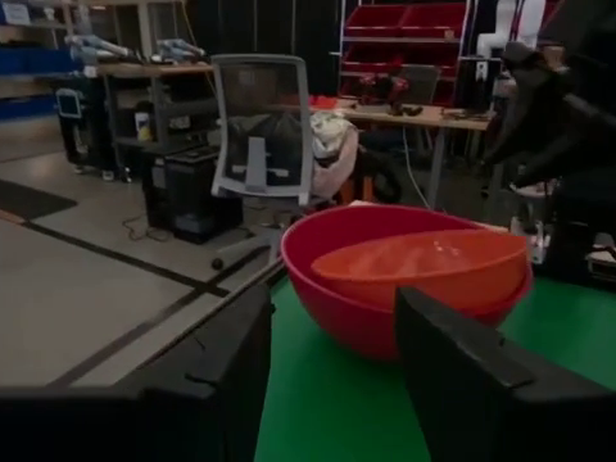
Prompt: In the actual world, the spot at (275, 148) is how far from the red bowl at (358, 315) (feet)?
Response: 5.5

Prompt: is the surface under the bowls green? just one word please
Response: yes

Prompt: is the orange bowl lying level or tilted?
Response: tilted

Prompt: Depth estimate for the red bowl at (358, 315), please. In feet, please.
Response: 1.1

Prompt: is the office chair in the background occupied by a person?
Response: no, nobody's sitting there

